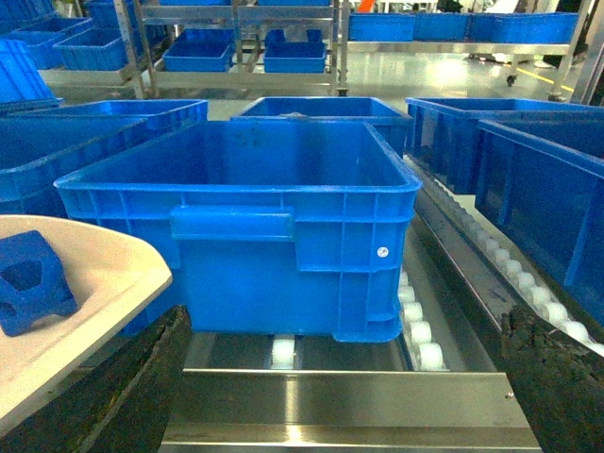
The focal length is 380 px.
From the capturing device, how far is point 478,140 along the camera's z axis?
29.02 inches

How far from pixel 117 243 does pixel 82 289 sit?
0.049 m

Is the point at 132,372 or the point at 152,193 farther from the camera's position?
the point at 152,193

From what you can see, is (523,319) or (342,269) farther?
(342,269)

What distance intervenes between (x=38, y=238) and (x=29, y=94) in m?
0.949

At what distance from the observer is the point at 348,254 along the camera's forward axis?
0.336 metres

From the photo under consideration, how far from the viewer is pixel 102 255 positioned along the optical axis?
32.4cm

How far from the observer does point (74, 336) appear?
9.66 inches

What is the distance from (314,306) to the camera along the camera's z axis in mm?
363

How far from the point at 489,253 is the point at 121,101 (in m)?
1.049

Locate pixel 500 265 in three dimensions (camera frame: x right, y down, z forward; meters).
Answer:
(0.283, 0.046, 0.553)

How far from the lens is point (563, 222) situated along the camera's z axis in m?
0.481

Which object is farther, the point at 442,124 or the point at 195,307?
the point at 442,124

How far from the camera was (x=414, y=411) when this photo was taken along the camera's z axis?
1.122 feet

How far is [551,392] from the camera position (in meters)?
0.080

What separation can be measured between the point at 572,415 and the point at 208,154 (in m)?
0.696

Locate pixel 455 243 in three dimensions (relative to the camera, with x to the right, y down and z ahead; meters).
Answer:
(0.220, 0.014, 0.565)

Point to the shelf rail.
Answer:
[349, 401]

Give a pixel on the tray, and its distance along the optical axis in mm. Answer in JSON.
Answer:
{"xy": [95, 284], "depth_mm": 321}
